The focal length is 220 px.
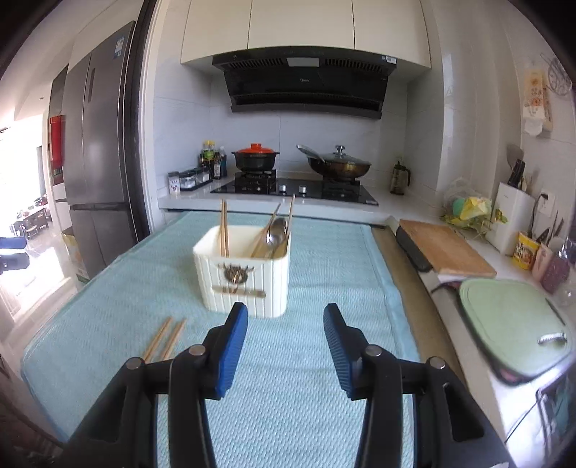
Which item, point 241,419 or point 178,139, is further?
point 178,139

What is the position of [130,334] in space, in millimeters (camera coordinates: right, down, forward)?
(-286, 158, 315)

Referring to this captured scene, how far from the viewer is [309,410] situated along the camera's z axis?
0.233m

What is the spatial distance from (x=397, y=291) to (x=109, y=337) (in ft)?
2.000

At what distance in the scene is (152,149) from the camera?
786mm

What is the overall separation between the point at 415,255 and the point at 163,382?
600 mm

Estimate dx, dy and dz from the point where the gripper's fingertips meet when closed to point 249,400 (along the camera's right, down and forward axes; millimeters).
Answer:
(-49, 166, 116)

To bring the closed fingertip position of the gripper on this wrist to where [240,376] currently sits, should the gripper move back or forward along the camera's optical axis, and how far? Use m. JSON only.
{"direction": "forward", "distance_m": 0.150}

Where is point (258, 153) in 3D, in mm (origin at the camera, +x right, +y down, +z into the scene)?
(-126, -455, 985)

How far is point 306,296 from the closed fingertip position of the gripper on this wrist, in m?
0.327

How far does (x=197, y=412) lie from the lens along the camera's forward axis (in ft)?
0.155

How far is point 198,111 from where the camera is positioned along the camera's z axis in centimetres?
107.4

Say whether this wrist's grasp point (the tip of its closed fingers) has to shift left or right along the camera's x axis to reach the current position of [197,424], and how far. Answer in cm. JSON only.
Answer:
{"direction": "left", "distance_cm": 2.5}

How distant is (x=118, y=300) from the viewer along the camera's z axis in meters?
0.389

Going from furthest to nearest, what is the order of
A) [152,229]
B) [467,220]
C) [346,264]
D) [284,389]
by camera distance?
[152,229]
[467,220]
[346,264]
[284,389]

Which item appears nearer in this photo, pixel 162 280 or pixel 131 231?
pixel 162 280

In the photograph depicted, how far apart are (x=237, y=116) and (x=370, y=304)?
1.329 metres

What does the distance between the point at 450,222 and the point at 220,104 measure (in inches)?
57.27

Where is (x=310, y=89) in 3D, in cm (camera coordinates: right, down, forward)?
(13.8, -85.1, 95.0)

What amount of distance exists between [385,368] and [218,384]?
0.058 meters

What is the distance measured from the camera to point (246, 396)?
250 millimetres

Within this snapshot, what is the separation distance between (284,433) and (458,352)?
1.016ft

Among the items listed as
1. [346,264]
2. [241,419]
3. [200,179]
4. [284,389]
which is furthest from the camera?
[200,179]

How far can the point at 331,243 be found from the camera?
673mm

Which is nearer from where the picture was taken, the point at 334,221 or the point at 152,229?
the point at 334,221

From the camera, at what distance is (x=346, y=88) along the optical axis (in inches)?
35.78

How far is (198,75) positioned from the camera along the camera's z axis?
37.20 inches
